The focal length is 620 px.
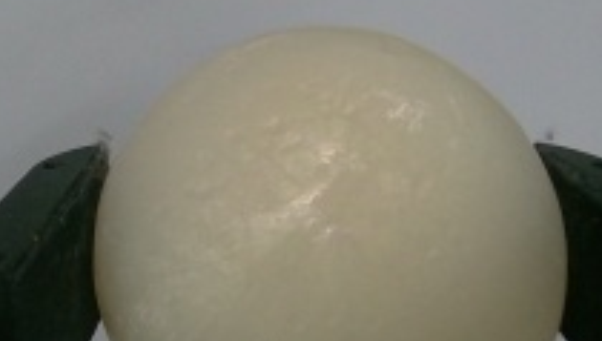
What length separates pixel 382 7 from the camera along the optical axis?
18.6cm

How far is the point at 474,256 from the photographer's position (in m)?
0.076

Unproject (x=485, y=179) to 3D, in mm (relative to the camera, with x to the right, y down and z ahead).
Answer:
(23, 1, 79)

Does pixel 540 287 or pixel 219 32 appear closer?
pixel 540 287

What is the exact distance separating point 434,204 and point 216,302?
0.028m

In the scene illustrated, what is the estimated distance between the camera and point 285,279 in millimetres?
72

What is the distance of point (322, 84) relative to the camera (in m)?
0.081

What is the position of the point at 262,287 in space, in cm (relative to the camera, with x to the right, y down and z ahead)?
(-0.5, 1.4, 7.2)

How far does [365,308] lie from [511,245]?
20 millimetres

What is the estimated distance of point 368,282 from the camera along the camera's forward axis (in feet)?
0.238

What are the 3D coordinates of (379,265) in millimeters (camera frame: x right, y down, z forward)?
(9, 11, 73)

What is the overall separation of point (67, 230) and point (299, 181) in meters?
0.030

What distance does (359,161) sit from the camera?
0.075m

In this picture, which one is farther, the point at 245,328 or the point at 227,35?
the point at 227,35

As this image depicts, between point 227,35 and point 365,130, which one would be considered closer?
point 365,130

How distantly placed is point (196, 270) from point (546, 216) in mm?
45

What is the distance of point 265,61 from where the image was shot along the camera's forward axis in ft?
0.278

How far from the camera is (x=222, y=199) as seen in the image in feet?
0.247

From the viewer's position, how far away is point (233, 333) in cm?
7.2
